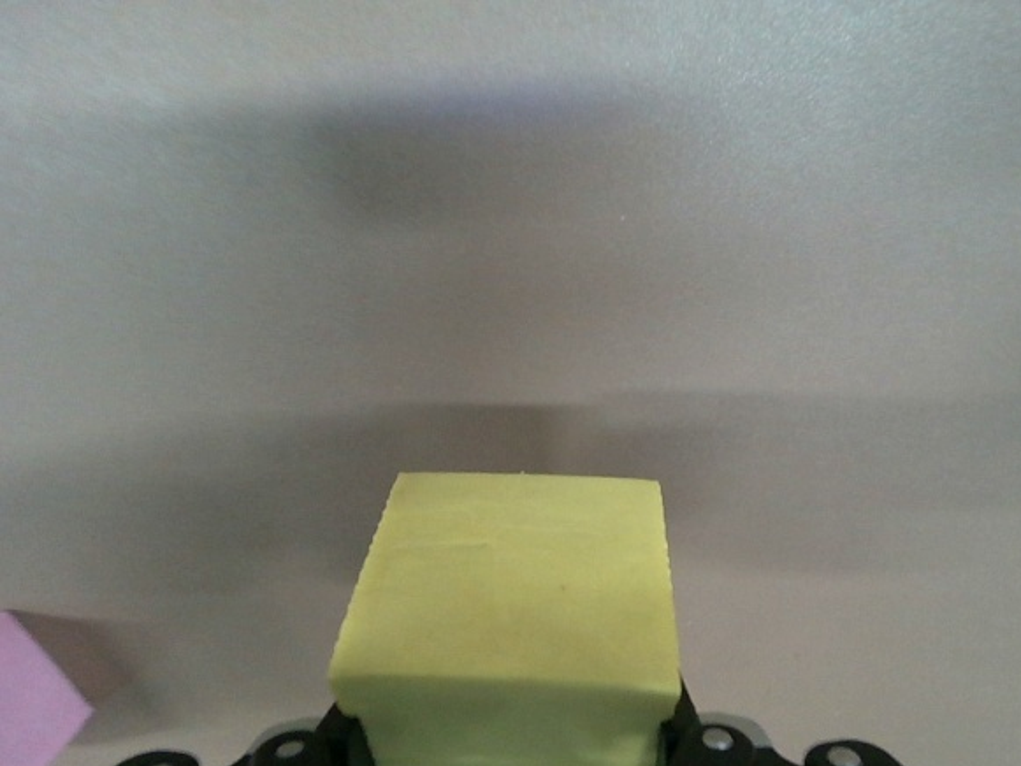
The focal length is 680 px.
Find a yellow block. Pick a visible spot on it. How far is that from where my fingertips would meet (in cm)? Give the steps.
Where the fingertips would meet: at (521, 672), depth ≈ 16.4 cm
Yellow block: at (505, 659), depth ≈ 11.9 cm
Forward = object depth − fingertip depth = 11.9 − 16.4 = -4.5 cm
Right of the fingertips ≈ 0.0 cm
Down from the fingertips ≈ -1.9 cm
Straight-line distance = √(forward² + right² + down²) = √((-4.5)² + 0.0² + (-1.9)²) = 4.9 cm
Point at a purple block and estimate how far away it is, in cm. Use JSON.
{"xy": [44, 710], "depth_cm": 28.2}
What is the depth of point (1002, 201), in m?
0.190
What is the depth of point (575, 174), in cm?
19.3
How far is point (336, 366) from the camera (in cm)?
22.4
